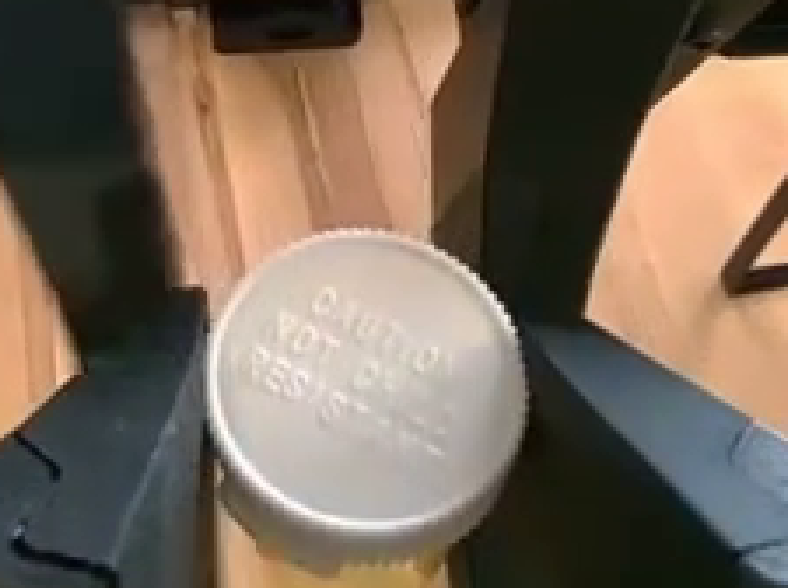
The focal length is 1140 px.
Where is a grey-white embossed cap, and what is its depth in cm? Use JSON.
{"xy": [358, 425], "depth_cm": 8.7}
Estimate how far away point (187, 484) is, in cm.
8.1
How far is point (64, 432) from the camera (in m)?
0.07
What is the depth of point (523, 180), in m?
0.12
